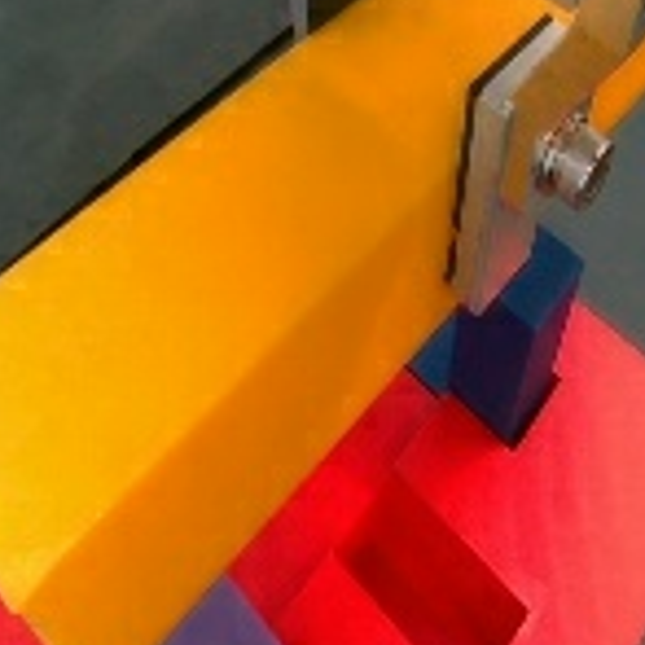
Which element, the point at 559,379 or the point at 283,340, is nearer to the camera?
the point at 283,340

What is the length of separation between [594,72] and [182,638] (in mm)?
138

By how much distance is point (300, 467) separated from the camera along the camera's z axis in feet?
0.40

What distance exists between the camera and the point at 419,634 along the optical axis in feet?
0.89

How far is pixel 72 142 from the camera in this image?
390mm

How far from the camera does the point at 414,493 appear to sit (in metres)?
0.25

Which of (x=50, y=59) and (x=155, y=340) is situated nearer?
(x=155, y=340)

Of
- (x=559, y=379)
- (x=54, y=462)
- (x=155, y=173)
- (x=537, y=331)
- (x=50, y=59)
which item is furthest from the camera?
(x=50, y=59)

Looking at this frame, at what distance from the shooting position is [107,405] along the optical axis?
9.6cm

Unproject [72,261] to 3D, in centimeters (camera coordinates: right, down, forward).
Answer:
(-3.8, -0.7, 10.7)

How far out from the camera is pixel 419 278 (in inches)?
4.83

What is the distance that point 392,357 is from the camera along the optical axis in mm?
129

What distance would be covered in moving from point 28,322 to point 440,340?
0.21m

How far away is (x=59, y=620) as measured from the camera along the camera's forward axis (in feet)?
0.30

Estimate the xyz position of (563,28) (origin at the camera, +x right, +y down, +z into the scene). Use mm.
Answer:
(40, -36, 111)

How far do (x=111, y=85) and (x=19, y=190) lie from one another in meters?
0.07

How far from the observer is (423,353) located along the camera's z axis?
292 millimetres

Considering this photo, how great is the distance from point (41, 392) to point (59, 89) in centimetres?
32.4

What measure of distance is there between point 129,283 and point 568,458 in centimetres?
19.8

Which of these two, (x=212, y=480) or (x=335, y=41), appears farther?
(x=335, y=41)

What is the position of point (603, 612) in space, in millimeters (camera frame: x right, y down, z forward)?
(96, 74, 228)

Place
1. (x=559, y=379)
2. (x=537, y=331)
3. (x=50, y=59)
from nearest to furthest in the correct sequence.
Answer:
(x=537, y=331)
(x=559, y=379)
(x=50, y=59)
